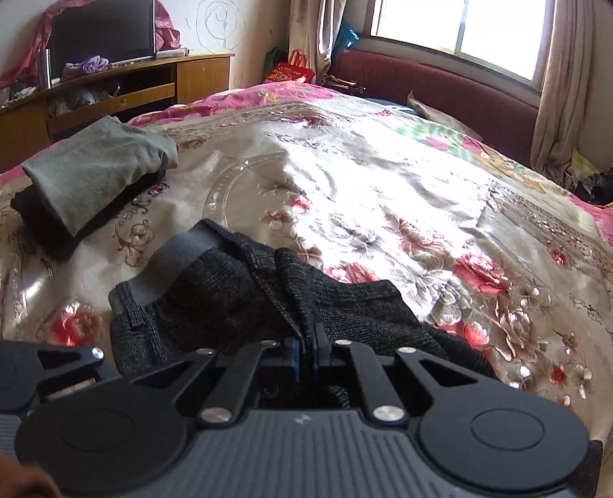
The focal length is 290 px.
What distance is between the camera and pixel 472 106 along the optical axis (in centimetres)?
167.4

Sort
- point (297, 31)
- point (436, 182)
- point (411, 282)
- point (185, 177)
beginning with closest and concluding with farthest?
point (411, 282)
point (185, 177)
point (436, 182)
point (297, 31)

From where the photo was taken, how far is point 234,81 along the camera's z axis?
2.10m

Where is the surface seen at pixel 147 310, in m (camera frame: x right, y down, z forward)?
(-0.132, 0.051, 0.216)

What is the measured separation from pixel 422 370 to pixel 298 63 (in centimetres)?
254.9

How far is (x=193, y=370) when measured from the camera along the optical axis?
7.1 cm

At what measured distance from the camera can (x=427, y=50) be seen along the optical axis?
1.76m

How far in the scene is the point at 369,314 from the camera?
206mm

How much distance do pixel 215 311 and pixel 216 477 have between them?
19.8cm

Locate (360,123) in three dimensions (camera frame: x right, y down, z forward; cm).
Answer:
(16.1, -37.5, 81.6)

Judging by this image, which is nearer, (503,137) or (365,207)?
(365,207)

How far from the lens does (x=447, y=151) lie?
2.637 feet

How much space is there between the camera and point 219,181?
0.43m

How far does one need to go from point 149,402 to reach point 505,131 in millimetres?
2297

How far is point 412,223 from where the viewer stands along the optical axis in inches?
17.01

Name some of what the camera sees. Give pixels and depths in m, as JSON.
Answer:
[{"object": "red bag", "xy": [290, 70], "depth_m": 2.108}, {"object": "wooden cabinet", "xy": [156, 86], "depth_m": 1.145}, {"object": "maroon bench", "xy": [444, 86], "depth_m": 1.723}, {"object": "folded grey garment", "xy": [97, 172], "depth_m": 0.310}]

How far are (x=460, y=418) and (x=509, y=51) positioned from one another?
2650mm

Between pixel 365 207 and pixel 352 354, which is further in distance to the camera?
pixel 365 207
